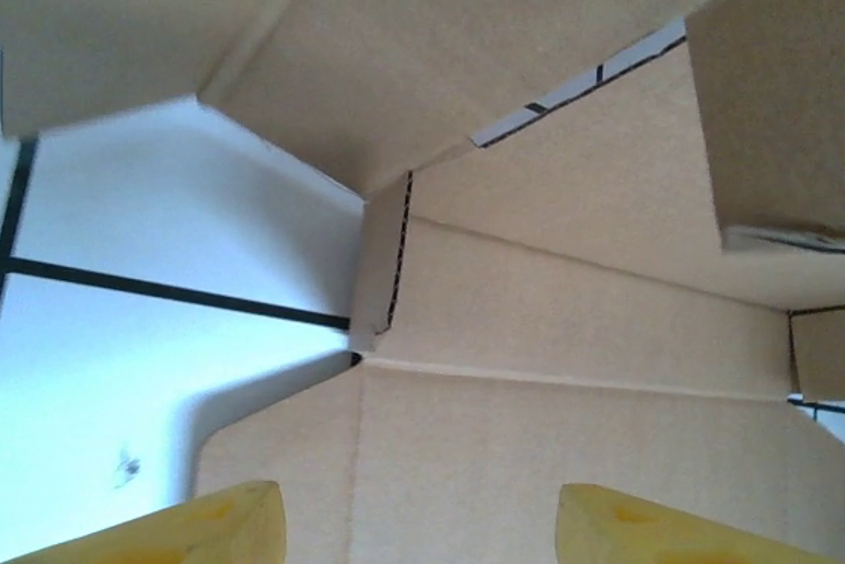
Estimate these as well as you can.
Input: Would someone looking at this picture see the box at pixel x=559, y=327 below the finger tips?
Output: No.
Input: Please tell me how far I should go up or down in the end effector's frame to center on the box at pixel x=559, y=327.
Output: Shift 1.8 inches down.
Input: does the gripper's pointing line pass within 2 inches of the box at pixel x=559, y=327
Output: No.
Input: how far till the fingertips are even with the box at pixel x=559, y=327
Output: About 5.5 inches along the axis.
